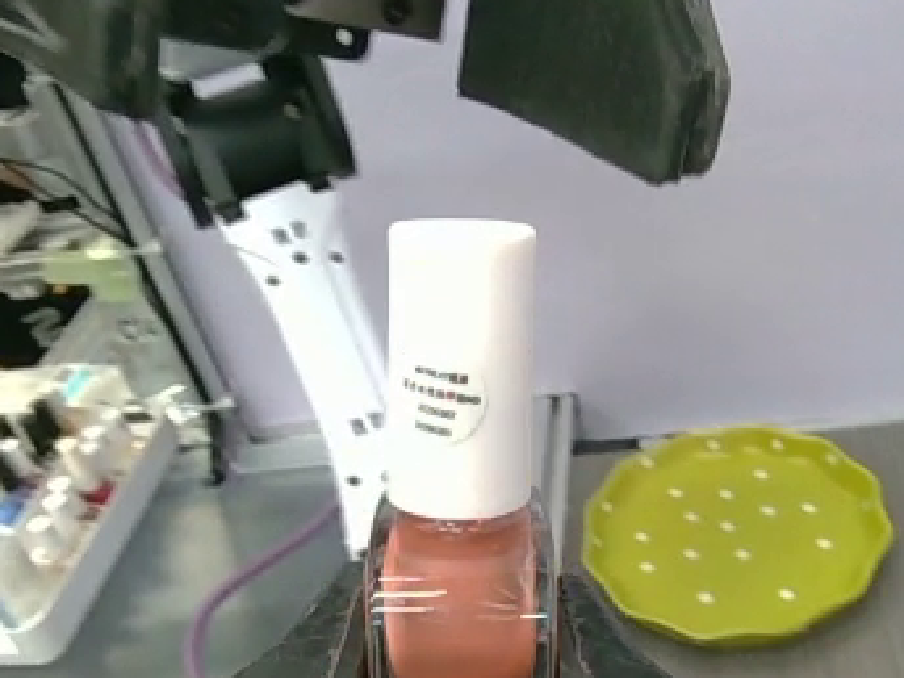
Estimate the white cap located at (463, 274)'s real width, not how big it looks in the image.
That'd be about 1.4 centimetres.
Need depth of the polish bottle located at (463, 582) from the camera.
The depth is 10.6 centimetres.
What is the depth value of the white cap located at (463, 274)?
That's 9.9 centimetres.
The polish bottle located at (463, 582) from the white cap located at (463, 274), distance?
I'd say 3.1 centimetres.
